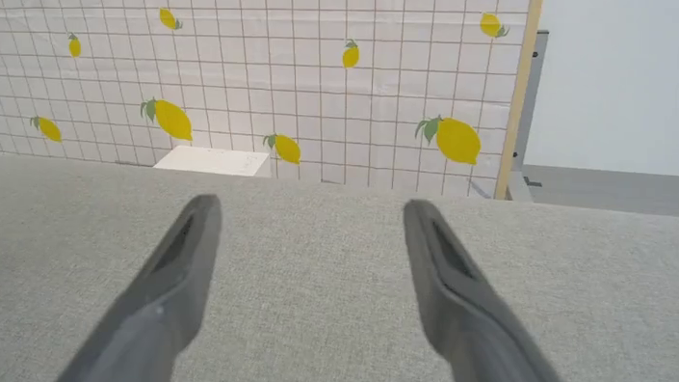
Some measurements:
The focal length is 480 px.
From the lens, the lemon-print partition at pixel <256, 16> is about 86.4cm away.
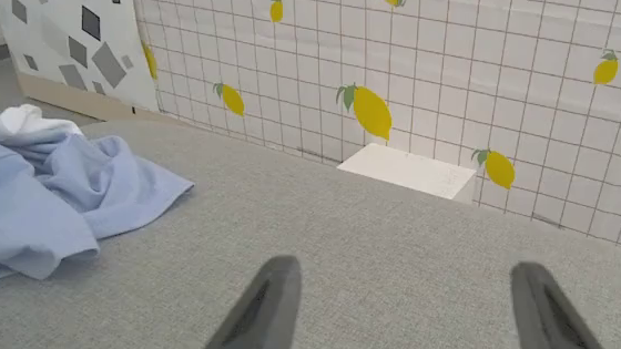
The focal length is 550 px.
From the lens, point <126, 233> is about 40.5cm away.
